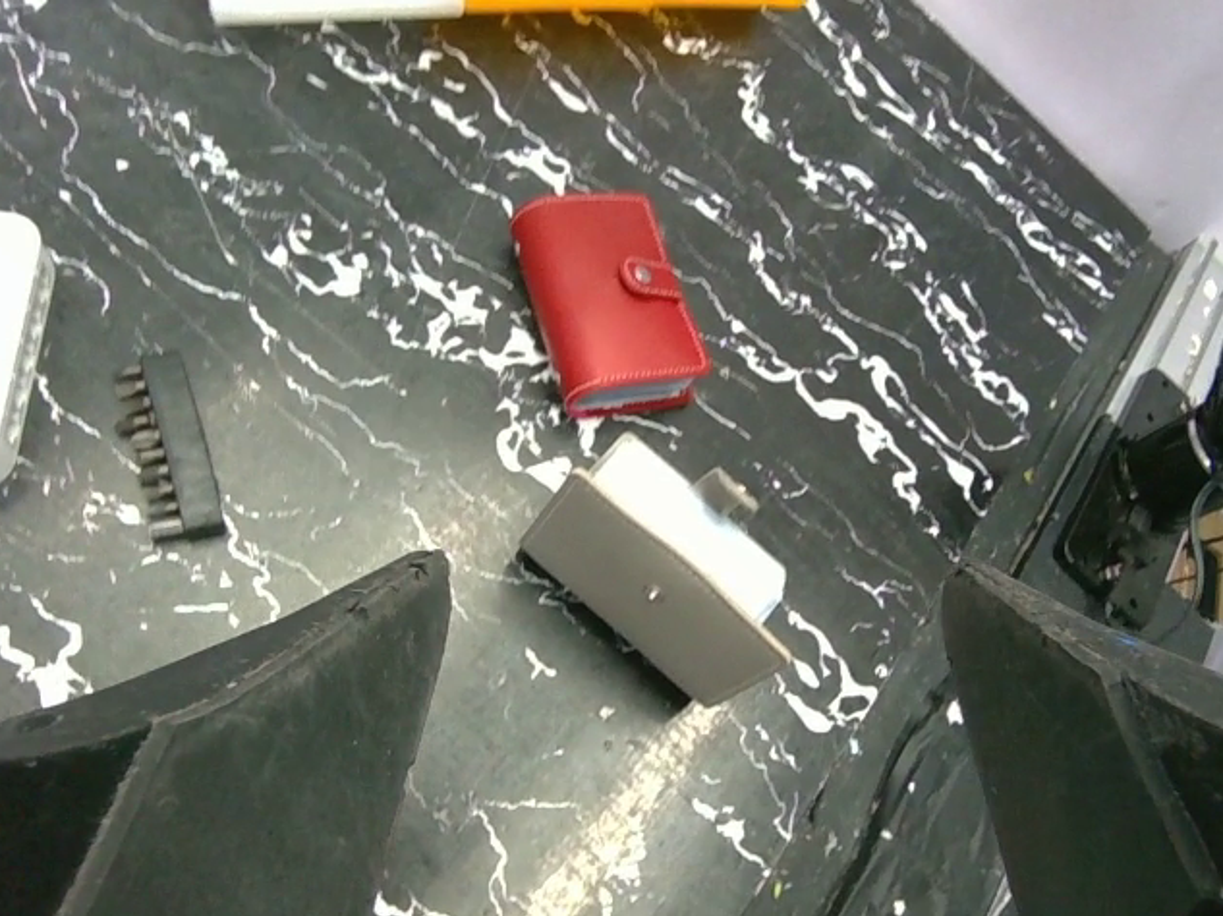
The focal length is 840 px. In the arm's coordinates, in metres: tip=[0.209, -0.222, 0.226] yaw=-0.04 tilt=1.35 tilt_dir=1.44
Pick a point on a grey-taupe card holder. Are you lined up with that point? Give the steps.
Grey-taupe card holder: pixel (638, 540)
Where the gripper would land if lowered vertically: (479, 736)
Offset right in the image ~ 0.037 m
Offset up in the image ~ 0.062 m
Image right, in the arm's axes = (cos(yaw), sin(yaw)) = (cos(-0.04), sin(-0.04)) = (0.999, -0.040)
Image up, in the arm's axes = (-sin(yaw), cos(yaw)) = (0.040, 0.999)
Move = offset right * image right + offset up * image up = 0.037 * (0.999, -0.040) + 0.062 * (0.040, 0.999) = (0.039, 0.060) m
New position = tip + move = (0.209, -0.222) + (0.039, 0.060) = (0.248, -0.162) m
Distance to move = sqrt(0.039**2 + 0.060**2) = 0.072 m
Lined up (within 0.02 m)? 0.072 >= 0.02, so no
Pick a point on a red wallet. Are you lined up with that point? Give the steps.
Red wallet: pixel (603, 285)
Where the gripper would land if lowered vertically: (479, 736)
Offset right in the image ~ 0.026 m
Offset up in the image ~ 0.200 m
Image right, in the arm's axes = (cos(yaw), sin(yaw)) = (cos(-0.04), sin(-0.04)) = (0.999, -0.040)
Image up, in the arm's axes = (-sin(yaw), cos(yaw)) = (0.040, 0.999)
Move = offset right * image right + offset up * image up = 0.026 * (0.999, -0.040) + 0.200 * (0.040, 0.999) = (0.034, 0.199) m
New position = tip + move = (0.209, -0.222) + (0.034, 0.199) = (0.243, -0.023) m
Distance to move = sqrt(0.034**2 + 0.199**2) = 0.202 m
Lined up (within 0.02 m)? 0.202 >= 0.02, so no
